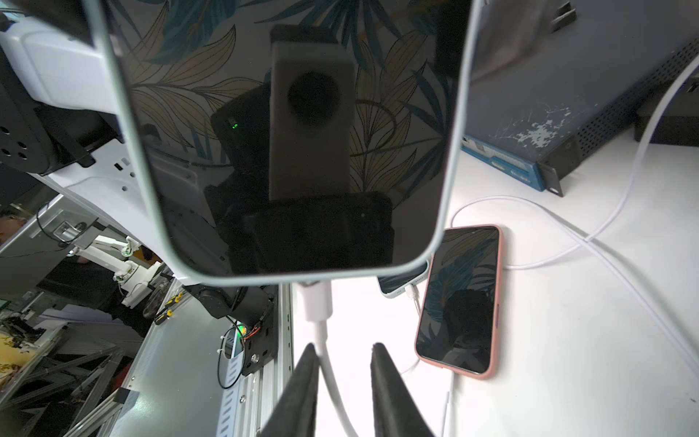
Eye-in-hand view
Q1. what depth is the spot at (462,213) at
A) 33.5 centimeters B) 19.2 centimeters
A1. A

Q2. Need to know the nearer one: the spot at (621,217) or the spot at (297,394).
A) the spot at (621,217) B) the spot at (297,394)
A2. B

Q3. In this photo, does the spot at (408,380) lie less than 60 centimeters from the point the shot was taken from?
A) No B) Yes
A3. B

Q4. How far into the scene is the spot at (602,295), counting from the camera?
A) 9.5 centimeters B) 19.9 centimeters C) 13.8 centimeters D) 6.6 centimeters
A4. B

